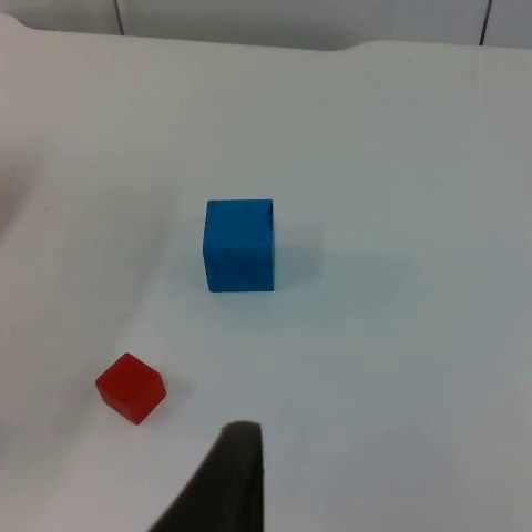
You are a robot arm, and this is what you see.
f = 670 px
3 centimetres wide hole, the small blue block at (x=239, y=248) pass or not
No
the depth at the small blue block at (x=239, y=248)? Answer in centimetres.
47.0 centimetres
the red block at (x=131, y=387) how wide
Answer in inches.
1.5 inches
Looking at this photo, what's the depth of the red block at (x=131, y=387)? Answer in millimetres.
426 millimetres
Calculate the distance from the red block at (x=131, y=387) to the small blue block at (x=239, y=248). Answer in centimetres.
11.9 centimetres
